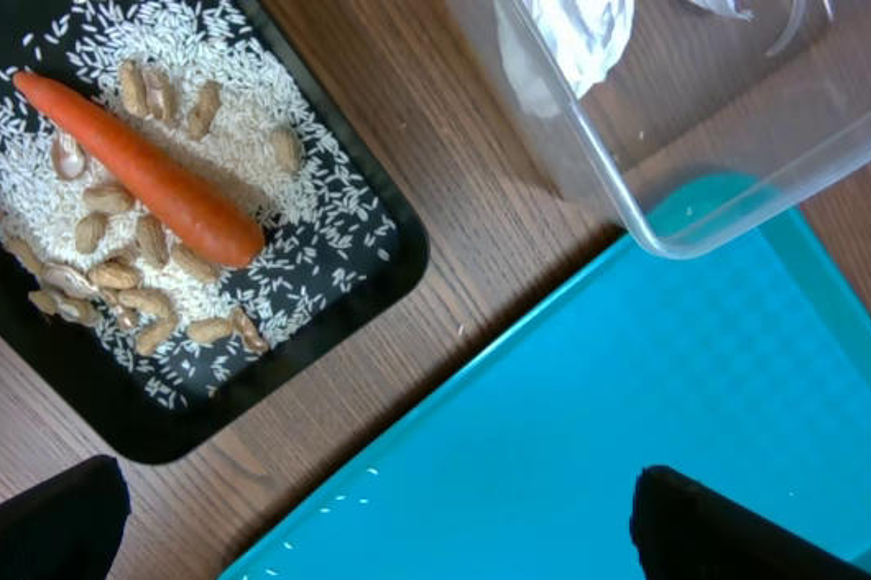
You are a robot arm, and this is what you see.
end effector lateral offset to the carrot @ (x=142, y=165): left: 4.3 inches
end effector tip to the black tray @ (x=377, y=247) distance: 7.7 inches
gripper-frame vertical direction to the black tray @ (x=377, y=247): down
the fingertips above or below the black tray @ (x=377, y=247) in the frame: below
